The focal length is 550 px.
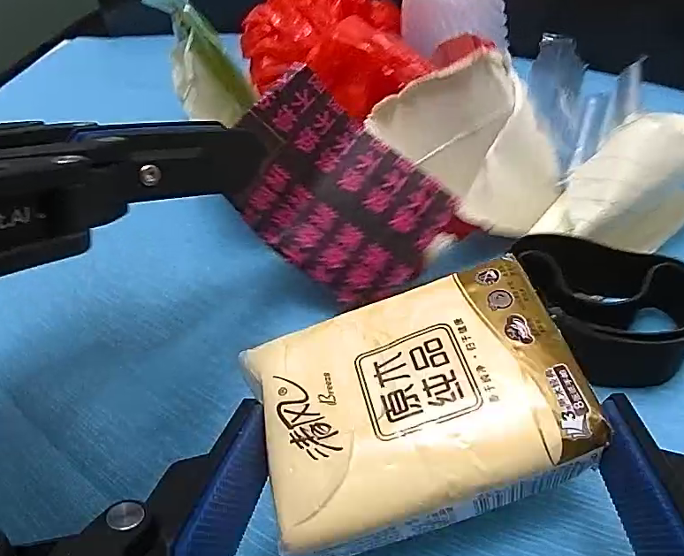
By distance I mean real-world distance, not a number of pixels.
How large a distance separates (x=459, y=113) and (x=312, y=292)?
82 mm

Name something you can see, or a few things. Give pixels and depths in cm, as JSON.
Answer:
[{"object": "wrapper", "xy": [345, 213], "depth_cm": 16.8}, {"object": "yellow tissue pack", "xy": [423, 416], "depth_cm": 10.5}]

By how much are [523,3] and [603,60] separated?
0.055m

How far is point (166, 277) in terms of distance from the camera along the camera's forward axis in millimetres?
220

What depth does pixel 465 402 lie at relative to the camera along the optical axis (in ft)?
0.342

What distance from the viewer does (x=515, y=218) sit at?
0.163 meters

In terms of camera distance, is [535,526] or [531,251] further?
[531,251]

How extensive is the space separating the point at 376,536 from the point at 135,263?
0.563 feet

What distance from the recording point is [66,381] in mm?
194

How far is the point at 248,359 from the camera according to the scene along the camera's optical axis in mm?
126

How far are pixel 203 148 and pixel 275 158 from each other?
0.092 ft

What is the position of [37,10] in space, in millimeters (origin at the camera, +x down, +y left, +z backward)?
(-647, 790, -1081)

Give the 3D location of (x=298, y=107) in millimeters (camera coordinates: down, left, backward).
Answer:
(-51, 14, -159)

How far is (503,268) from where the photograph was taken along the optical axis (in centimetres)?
12.3

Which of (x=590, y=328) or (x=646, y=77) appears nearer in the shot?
(x=590, y=328)

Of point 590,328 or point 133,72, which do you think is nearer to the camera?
point 590,328

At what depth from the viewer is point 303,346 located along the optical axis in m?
0.124

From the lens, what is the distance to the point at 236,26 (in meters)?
0.393
